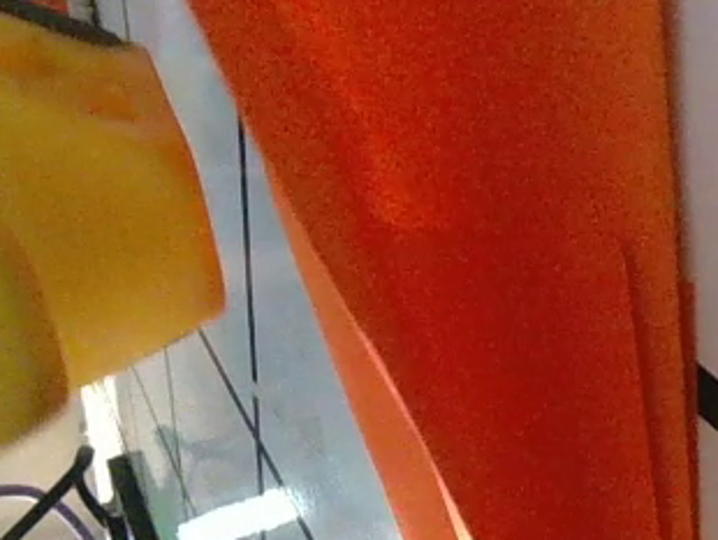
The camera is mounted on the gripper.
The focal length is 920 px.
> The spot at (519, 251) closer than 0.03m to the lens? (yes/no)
no
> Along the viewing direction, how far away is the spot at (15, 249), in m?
0.068m
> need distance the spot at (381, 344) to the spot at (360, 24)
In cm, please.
2.8cm
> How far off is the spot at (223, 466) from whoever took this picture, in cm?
26.0cm
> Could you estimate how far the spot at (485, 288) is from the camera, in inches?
3.1in
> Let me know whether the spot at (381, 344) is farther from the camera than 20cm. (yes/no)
no
